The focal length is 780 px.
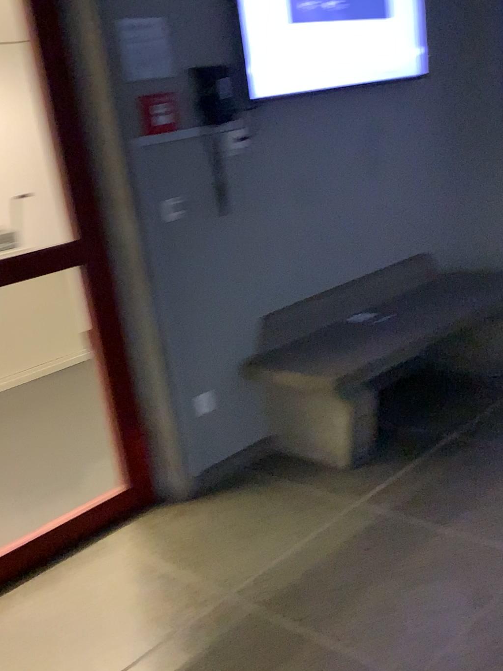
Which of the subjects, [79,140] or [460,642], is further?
[79,140]

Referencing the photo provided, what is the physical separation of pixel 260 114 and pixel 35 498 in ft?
6.32

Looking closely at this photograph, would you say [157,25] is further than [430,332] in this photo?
No

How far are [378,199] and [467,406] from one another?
45.4 inches

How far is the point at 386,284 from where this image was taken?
3.98m

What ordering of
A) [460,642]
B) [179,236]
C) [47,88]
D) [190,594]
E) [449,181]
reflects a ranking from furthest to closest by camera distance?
[449,181] → [179,236] → [47,88] → [190,594] → [460,642]

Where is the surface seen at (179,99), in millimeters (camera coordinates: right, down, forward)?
(-273, -892, 2984)

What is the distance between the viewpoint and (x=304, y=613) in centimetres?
233

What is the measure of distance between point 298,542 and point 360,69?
7.07 feet

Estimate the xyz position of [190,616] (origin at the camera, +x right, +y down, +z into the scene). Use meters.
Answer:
(-0.19, 0.86, 2.37)

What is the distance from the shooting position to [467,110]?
14.1 ft

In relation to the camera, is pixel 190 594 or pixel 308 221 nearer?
pixel 190 594

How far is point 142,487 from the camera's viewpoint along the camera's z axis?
10.2ft

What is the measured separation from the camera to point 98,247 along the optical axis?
2902 mm

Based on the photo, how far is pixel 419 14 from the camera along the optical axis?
3879 millimetres

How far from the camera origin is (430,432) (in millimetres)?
3425

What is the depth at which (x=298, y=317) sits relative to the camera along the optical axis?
11.6 feet

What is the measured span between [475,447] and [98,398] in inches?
61.2

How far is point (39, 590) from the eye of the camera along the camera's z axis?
262 cm

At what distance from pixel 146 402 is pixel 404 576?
3.91 feet

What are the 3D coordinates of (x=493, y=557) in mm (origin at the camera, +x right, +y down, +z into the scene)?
(759, 697, 2473)

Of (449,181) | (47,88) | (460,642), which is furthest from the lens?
(449,181)

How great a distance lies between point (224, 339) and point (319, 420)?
531 millimetres
